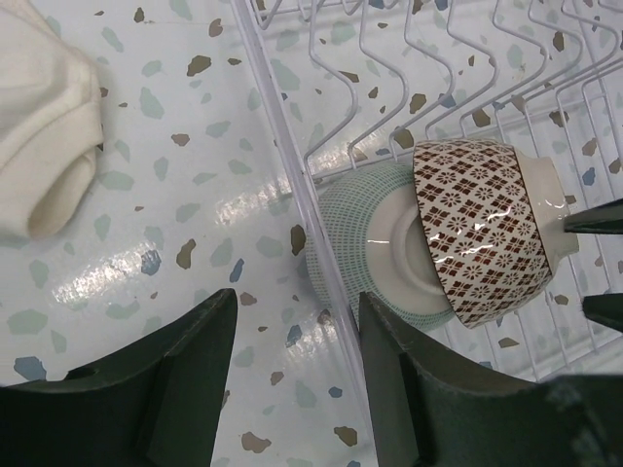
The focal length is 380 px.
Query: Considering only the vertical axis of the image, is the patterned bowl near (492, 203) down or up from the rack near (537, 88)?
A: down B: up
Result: A
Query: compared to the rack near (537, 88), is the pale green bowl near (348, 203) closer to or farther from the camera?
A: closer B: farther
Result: A
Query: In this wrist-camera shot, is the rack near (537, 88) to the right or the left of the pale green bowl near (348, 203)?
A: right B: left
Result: A
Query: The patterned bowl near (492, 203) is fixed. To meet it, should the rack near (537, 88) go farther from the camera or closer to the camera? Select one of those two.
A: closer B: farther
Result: A
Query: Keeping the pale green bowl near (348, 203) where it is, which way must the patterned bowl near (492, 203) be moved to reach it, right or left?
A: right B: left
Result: B
